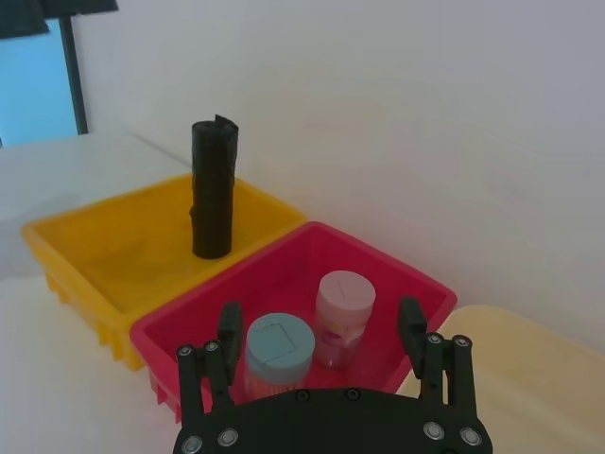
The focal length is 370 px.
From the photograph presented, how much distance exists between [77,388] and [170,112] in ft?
1.51

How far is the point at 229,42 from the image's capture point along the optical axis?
1.571ft

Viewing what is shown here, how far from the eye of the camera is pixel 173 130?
638 mm

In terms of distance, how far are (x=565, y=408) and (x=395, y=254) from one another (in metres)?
0.21

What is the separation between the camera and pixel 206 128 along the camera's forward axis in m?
0.38

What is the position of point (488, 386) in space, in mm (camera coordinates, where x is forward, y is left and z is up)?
(337, -171, -145)

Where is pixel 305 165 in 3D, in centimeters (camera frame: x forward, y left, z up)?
(47.7, -0.7, 7.9)

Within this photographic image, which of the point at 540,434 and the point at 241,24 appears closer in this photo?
the point at 540,434

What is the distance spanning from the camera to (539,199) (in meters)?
0.32

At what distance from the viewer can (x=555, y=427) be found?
1.021 ft

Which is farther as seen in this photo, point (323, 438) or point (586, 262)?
point (586, 262)

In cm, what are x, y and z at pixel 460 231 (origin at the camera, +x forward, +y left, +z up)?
(37.9, -16.4, -0.4)

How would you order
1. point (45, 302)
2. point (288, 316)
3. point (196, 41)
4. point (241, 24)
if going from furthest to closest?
point (196, 41)
point (241, 24)
point (45, 302)
point (288, 316)

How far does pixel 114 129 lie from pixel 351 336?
2.276ft

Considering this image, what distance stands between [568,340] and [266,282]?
268 mm

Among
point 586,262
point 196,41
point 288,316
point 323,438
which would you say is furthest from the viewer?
point 196,41

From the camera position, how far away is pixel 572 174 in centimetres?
29.8

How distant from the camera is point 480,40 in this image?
11.87 inches

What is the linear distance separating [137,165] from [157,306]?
16.46 inches

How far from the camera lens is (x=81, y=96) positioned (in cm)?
81.3

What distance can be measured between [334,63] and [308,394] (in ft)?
1.19

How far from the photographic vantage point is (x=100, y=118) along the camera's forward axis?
0.80 m

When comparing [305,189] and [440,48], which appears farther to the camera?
[305,189]
